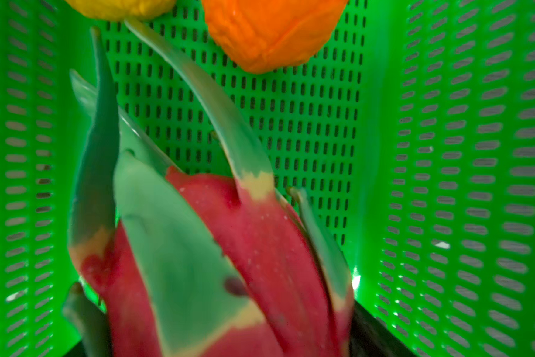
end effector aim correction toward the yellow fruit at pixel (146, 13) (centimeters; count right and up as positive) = (-5.6, 11.7)
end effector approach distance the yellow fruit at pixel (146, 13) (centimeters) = 8.2
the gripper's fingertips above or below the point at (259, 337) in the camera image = above
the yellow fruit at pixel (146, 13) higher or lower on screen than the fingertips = higher
